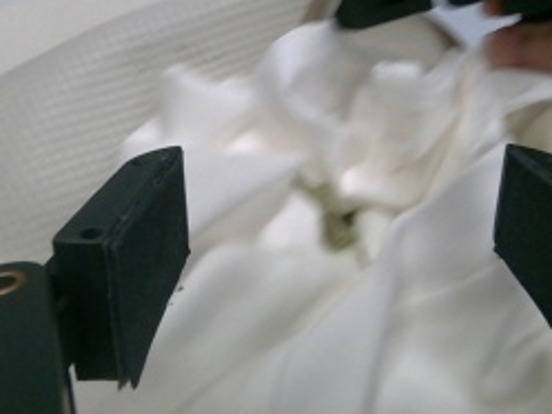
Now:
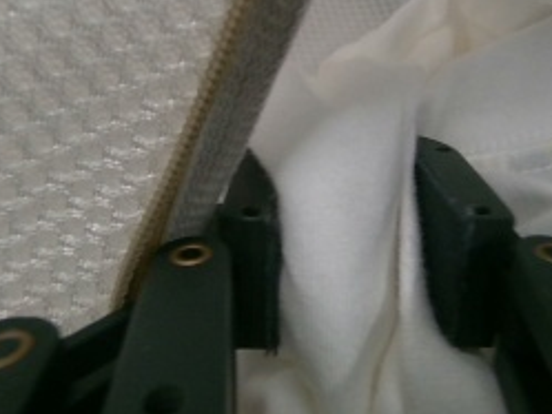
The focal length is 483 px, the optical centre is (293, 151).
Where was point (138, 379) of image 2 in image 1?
on the gripper
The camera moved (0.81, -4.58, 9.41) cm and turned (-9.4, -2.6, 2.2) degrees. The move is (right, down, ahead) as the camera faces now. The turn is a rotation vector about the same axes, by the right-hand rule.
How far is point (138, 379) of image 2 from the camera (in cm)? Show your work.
Same point in image 1: it moves with the camera, so can't triangulate
Depth ≈ 5.1 cm
